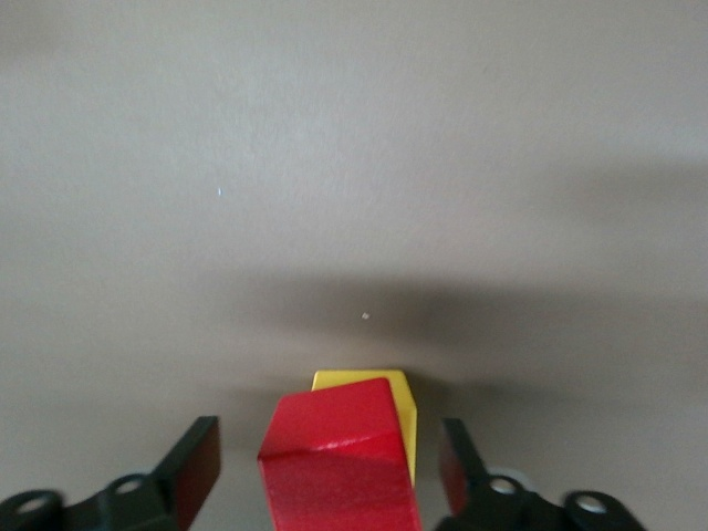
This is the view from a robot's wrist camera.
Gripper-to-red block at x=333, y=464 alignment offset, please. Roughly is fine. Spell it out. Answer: two millimetres to the right, then six millimetres down
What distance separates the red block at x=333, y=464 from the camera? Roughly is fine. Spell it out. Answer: one hundred fifty-three millimetres
